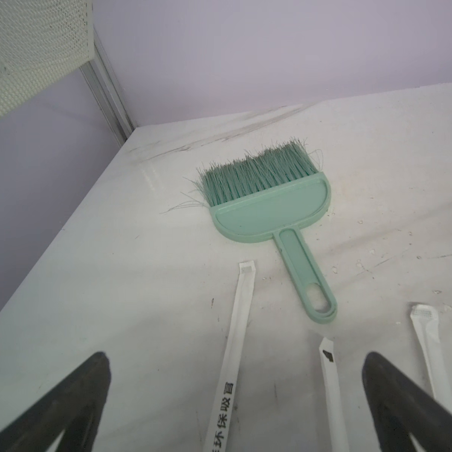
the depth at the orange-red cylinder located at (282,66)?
Not in frame.

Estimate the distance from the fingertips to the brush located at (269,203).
16.7cm.

